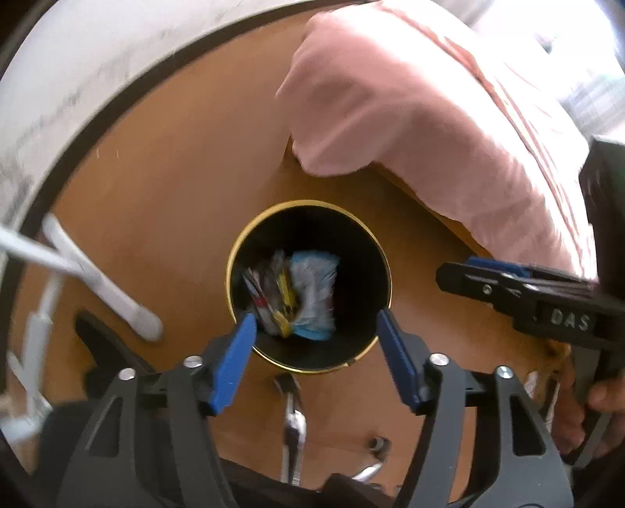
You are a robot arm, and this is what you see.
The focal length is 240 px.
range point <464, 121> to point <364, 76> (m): 0.153
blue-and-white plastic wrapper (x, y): <315, 297>
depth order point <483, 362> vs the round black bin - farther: point <483, 362>
